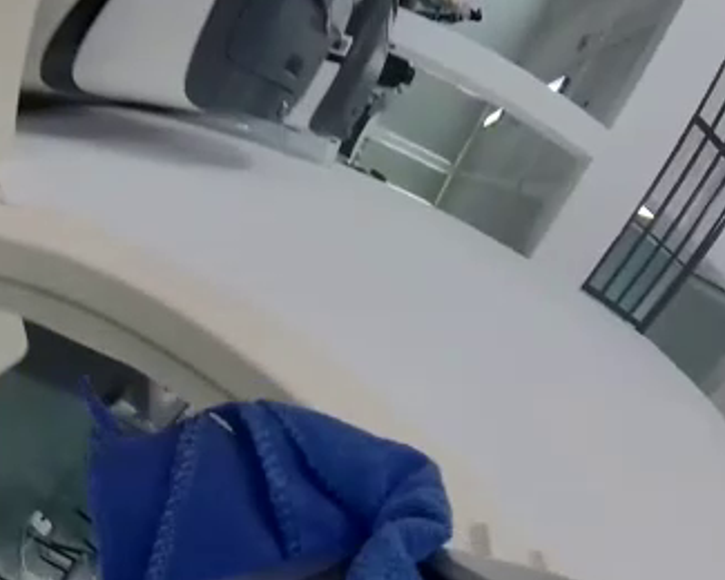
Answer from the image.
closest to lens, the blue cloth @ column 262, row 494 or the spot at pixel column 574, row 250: the blue cloth @ column 262, row 494
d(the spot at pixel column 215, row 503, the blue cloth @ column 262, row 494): 18 mm
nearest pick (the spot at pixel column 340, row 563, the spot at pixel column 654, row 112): the spot at pixel column 340, row 563
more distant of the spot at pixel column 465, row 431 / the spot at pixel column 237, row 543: the spot at pixel column 465, row 431
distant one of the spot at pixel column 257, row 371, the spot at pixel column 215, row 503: the spot at pixel column 257, row 371
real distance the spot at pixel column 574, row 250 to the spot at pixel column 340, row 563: 2589 mm
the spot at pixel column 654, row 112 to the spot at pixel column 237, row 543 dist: 2922 mm
